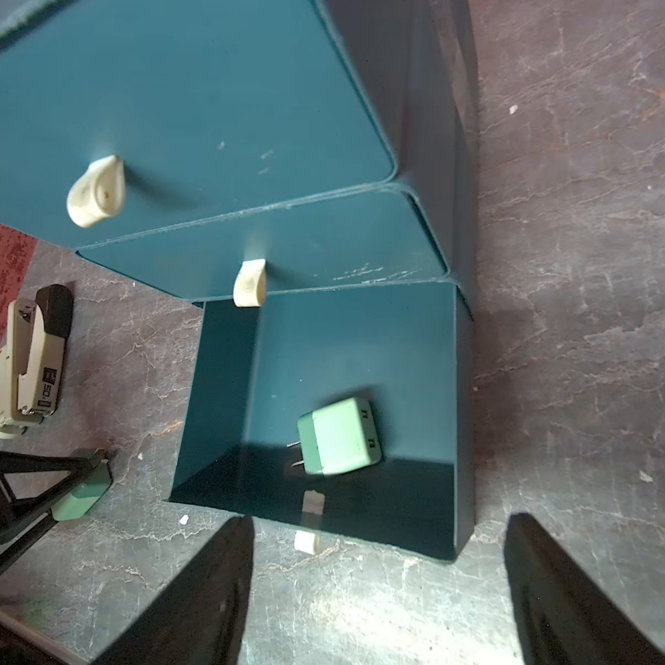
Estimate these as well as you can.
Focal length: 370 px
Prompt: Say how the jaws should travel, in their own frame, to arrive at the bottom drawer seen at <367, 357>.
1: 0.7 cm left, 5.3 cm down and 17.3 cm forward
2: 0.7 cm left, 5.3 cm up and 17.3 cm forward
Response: 1: 0.7 cm left, 5.3 cm down and 17.3 cm forward

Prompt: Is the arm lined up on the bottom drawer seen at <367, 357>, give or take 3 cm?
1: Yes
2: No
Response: 2: No

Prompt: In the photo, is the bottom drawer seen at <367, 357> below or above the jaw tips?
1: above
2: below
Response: 1: above

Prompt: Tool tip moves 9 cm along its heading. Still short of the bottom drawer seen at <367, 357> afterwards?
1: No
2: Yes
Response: 2: Yes

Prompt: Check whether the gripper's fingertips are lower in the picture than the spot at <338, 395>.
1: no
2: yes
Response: 2: yes

